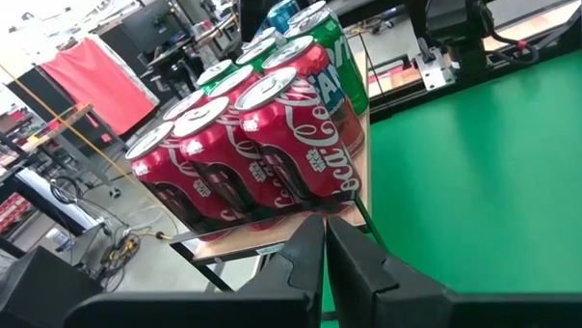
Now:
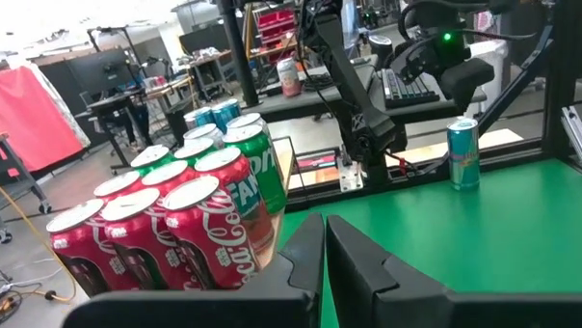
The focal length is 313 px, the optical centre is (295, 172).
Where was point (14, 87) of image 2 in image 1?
[86, 60]
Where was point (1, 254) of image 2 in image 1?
[116, 206]
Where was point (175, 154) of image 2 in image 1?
[238, 62]
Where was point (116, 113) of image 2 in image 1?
[174, 67]
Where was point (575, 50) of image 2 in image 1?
out of view
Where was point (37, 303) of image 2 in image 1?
[151, 242]
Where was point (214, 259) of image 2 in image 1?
[306, 165]
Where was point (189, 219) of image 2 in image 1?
[269, 118]
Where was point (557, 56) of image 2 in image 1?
out of view
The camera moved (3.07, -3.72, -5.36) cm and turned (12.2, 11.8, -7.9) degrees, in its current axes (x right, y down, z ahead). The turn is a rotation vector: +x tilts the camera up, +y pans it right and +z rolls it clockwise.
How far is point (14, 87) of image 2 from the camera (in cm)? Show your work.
Match in image 1: (86, 60)
Lens distortion: small
With the camera's turn undone = (86, 60) rotated by (-12.2, -11.8, 7.9) degrees = (12, 84)
Parallax in y = 84 - 87 = -3 px, too small to triangulate
Depth: about 413.2 cm
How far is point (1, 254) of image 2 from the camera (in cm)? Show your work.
Match in image 1: (116, 206)
Lens distortion: small
With the camera's turn undone = (116, 206) rotated by (-12.2, -11.8, 7.9) degrees = (-2, 252)
Parallax in x = -2 - 1 = -3 px, too small to triangulate
Depth: about 296.2 cm
